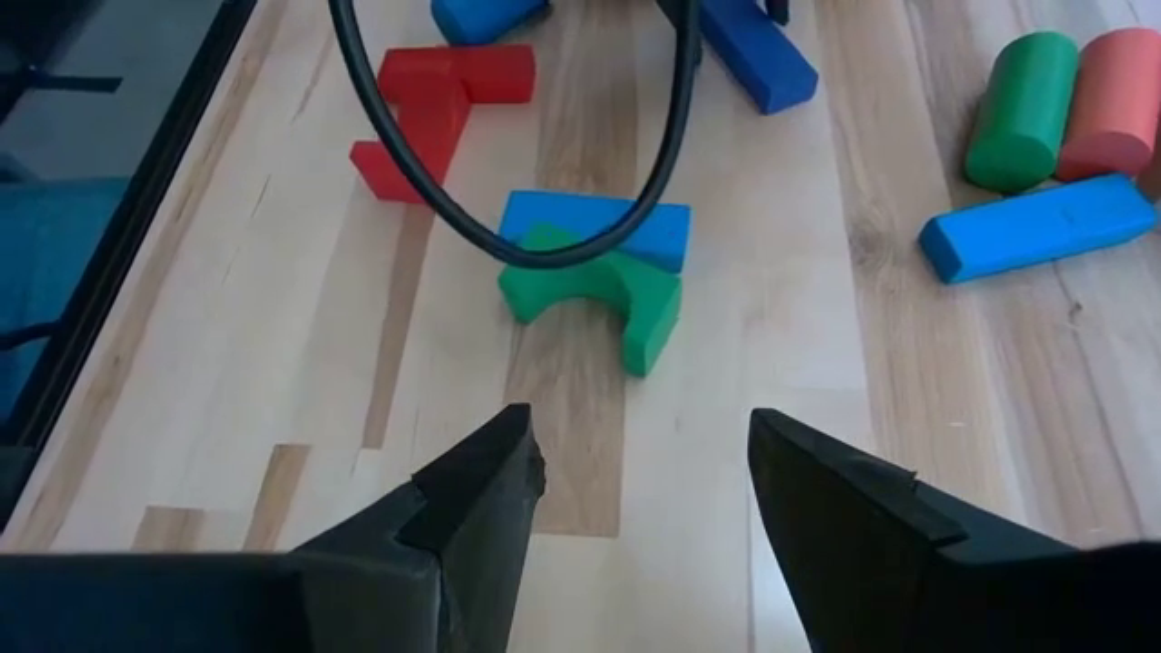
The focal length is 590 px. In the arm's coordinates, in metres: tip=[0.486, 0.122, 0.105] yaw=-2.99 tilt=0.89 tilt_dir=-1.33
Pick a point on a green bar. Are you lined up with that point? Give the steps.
Green bar: at (1013, 151)
Where the gripper would land if it went straight down: (660, 532)
Offset right in the picture ~ 0.144 m
Offset up in the picture ~ 0.133 m
Picture right, in the arm's axes = (cos(yaw), sin(yaw)) = (cos(-2.99), sin(-2.99)) = (-0.989, -0.151)
Picture up, in the arm's axes = (-sin(yaw), cos(yaw)) = (0.151, -0.989)
Move = offset right * picture right + offset up * picture up = 0.144 * (-0.989, -0.151) + 0.133 * (0.151, -0.989) = (-0.122, -0.153) m
Goal = tip + move = (0.486, 0.122) + (-0.122, -0.153) = (0.364, -0.031) m
Distance to move = sqrt((-0.122)**2 + (-0.153)**2) = 0.196 m
Lined up (within 0.02 m)? 0.196 >= 0.02, so no
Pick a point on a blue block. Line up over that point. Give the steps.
Blue block: at (1038, 227)
Where the gripper would land if it went straight down: (660, 532)
Offset right in the picture ~ 0.146 m
Offset up in the picture ~ 0.103 m
Picture right, in the arm's axes = (cos(yaw), sin(yaw)) = (cos(-2.99), sin(-2.99)) = (-0.989, -0.151)
Picture up, in the arm's axes = (-sin(yaw), cos(yaw)) = (0.151, -0.989)
Move = offset right * picture right + offset up * picture up = 0.146 * (-0.989, -0.151) + 0.103 * (0.151, -0.989) = (-0.129, -0.124) m
Goal = tip + move = (0.486, 0.122) + (-0.129, -0.124) = (0.357, -0.002) m
Distance to move = sqrt((-0.129)**2 + (-0.124)**2) = 0.179 m
Lined up already (within 0.02 m)? 0.179 >= 0.02, so no
